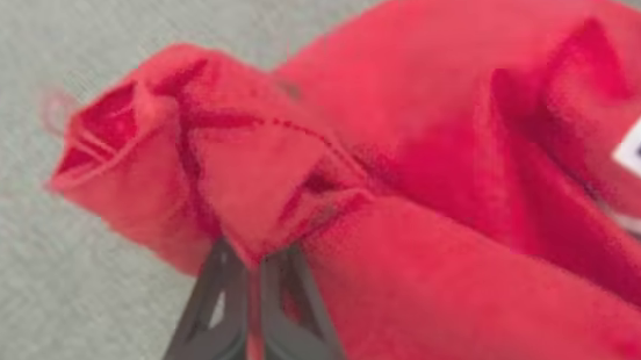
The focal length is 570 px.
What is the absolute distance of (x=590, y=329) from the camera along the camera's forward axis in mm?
93

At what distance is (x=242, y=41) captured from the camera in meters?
0.214

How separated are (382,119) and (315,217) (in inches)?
1.59

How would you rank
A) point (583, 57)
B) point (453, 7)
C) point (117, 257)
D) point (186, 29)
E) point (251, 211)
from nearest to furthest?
point (251, 211)
point (583, 57)
point (453, 7)
point (117, 257)
point (186, 29)

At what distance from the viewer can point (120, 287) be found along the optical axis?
0.173 meters

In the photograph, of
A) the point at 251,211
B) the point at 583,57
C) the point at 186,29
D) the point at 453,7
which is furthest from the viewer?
the point at 186,29

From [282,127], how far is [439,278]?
0.037m

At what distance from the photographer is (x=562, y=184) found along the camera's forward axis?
4.34 inches

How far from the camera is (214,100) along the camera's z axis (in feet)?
0.321

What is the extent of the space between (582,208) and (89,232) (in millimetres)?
144

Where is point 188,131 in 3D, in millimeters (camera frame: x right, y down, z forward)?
(-23, -8, 100)

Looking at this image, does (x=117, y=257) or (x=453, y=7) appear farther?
(x=117, y=257)

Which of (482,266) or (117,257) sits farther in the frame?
(117,257)

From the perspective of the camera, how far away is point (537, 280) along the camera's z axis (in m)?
0.096

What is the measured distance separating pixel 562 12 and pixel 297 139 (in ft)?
0.217

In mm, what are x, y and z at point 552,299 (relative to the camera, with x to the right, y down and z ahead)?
(38, 20, 95)

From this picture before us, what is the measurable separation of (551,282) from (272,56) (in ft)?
0.466

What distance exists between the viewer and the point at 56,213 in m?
0.183

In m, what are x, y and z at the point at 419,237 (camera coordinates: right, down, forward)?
(0.017, 0.010, 0.099)

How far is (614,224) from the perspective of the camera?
0.343ft

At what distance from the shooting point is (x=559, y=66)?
0.116m

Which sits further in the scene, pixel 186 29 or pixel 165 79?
pixel 186 29

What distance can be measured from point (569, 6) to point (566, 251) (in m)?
0.052
